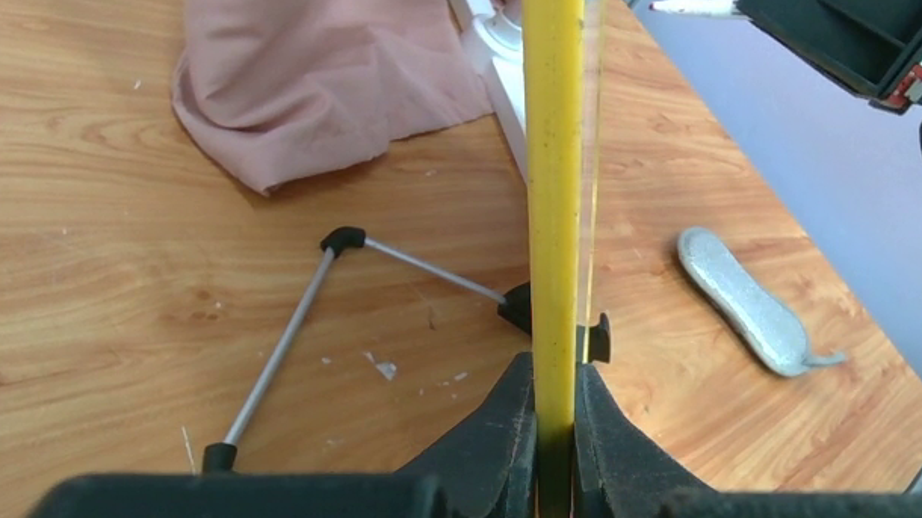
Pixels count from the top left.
Sideways move to line up with the white marker @ x=717, y=6, please. Round it.
8 cm to the right or so.
